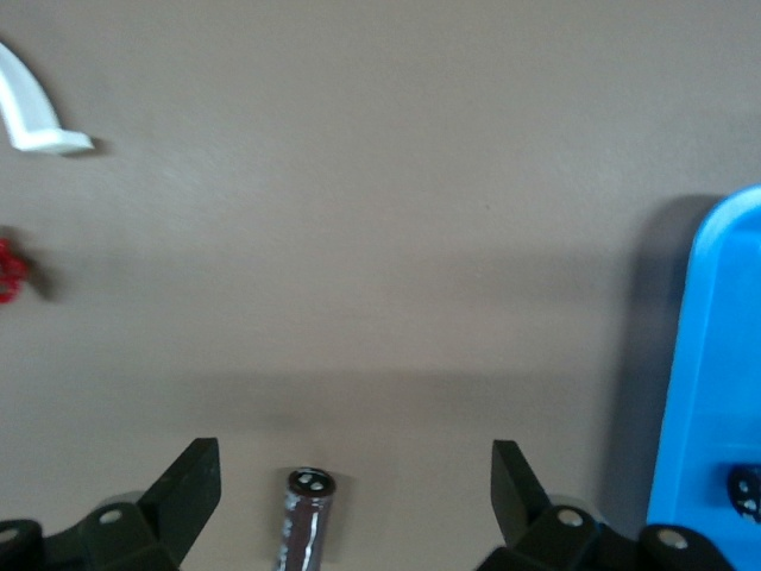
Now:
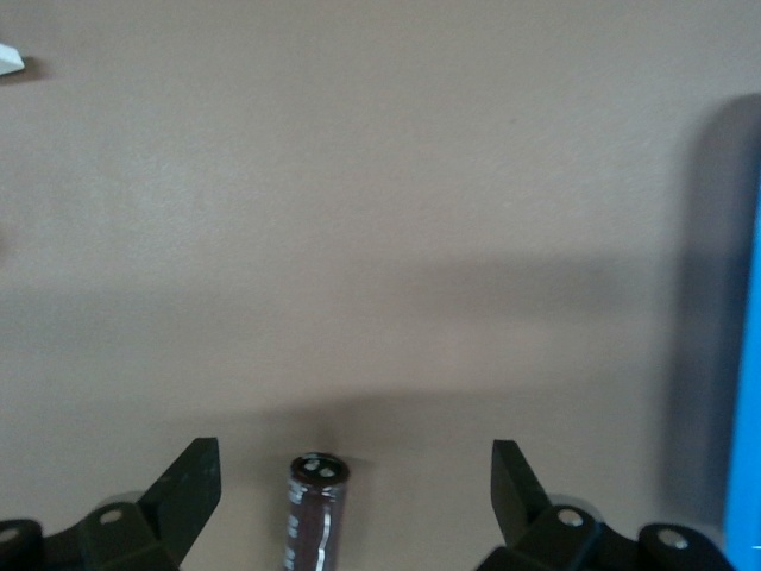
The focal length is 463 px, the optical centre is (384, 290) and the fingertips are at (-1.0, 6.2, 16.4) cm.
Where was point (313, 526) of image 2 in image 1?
[303, 529]
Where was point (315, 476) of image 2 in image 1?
[307, 489]
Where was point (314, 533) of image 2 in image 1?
[303, 535]
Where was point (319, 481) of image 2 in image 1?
[310, 493]
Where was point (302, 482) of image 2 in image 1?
[296, 493]
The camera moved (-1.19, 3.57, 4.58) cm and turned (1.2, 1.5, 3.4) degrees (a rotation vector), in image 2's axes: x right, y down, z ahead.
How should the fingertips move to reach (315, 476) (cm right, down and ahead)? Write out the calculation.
Match in image 1: (307, 489)
Lens distortion: small
Without the rotation = (307, 489) rotated by (-1.2, -1.5, -3.4) degrees = (306, 506)
Shift in y = 506 - 476 = 30 px
Pixels from centre = 506 - 290 = 216 px
Depth = (focal length × move down - pixels from centre × move ahead) / shift = (463 × 3.57 - 216 × 4.58) / 30 = (1652.91 - 989.28) / 30 = 663.63 / 30 = 22.1 cm
Right of the camera = (x - centre x) × depth / focal length = (315 - 384) × 22.1 / 463 = -3.3 cm
Down from the camera = (y - centre y) × depth / focal length = (476 - 290) × 22.1 / 463 = 8.9 cm
Offset = (right, down, depth) - fingertips = (-3.3, 8.9, 22.1) - (-1.0, 6.2, 16.4) = (-2.3, 2.7, 5.7) cm
Would the fingertips close on that exact spot? no
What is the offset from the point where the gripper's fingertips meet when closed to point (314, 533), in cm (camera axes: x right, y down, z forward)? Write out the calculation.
Match in image 1: (303, 535)
Lens distortion: small, but the shift is too small to rely on once the turn is undone
Estimated depth ≈ 21.2 cm
Right of the camera = (x - centre x) × depth / focal length = (314 - 384) × 21.2 / 463 = -3.2 cm
Down from the camera = (y - centre y) × depth / focal length = (533 - 290) × 21.2 / 463 = 11.1 cm
Offset = (right, down, depth) - fingertips = (-3.2, 11.1, 21.2) - (-1.0, 6.2, 16.4) = (-2.2, 4.9, 4.8) cm
Would the fingertips close on that exact spot? no
